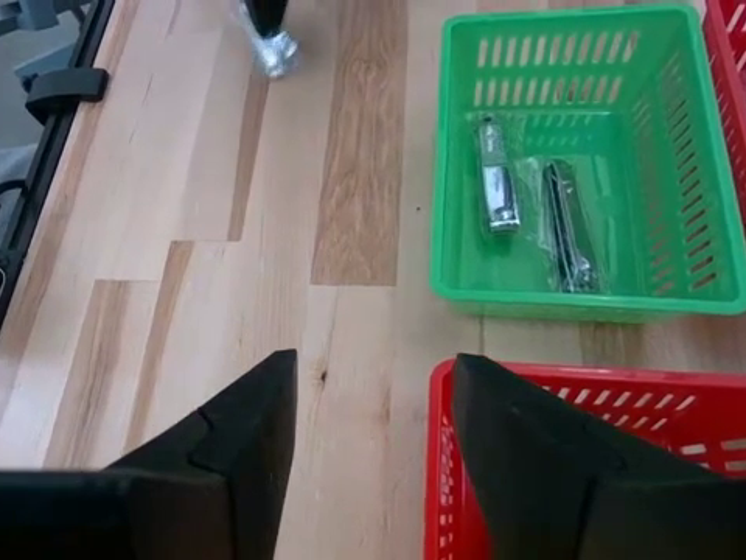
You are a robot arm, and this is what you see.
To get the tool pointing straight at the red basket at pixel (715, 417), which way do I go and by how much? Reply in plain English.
The offset is 13.1 cm to the right and 5.4 cm down.
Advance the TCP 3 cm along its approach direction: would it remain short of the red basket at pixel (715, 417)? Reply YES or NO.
YES
